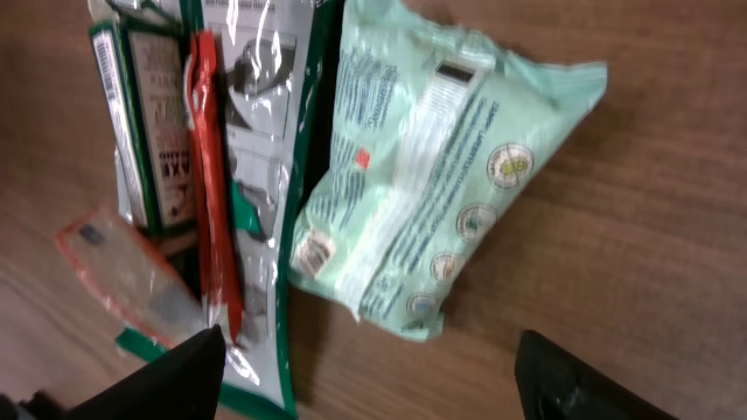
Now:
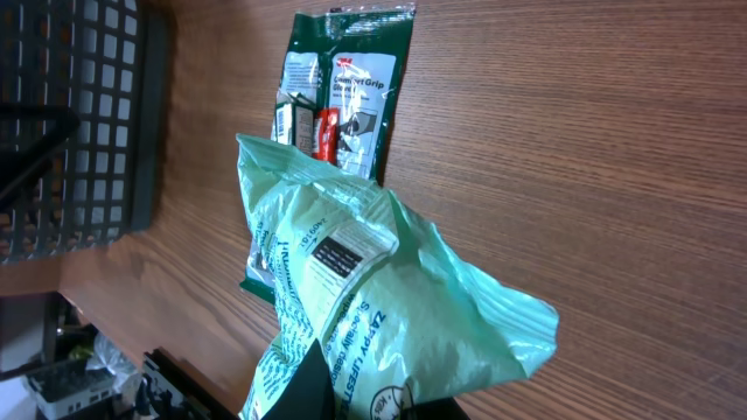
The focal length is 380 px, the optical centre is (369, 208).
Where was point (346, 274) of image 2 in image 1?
moved
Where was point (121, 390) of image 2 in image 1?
hidden
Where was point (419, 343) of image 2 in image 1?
moved
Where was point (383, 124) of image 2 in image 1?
[311, 67]
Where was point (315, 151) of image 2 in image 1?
[189, 127]
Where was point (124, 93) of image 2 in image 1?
out of view
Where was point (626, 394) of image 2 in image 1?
out of view
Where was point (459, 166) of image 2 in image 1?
hidden
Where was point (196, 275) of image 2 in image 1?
[61, 305]
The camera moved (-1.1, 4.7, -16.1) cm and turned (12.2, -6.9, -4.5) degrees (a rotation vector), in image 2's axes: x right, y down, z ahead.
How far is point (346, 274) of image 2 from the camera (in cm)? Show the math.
Match in image 1: it moved, so can't triangulate
Depth ≈ 8.2 cm
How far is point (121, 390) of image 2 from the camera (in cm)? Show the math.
Match in image 1: hidden, so can't triangulate
Depth ≈ 196.6 cm
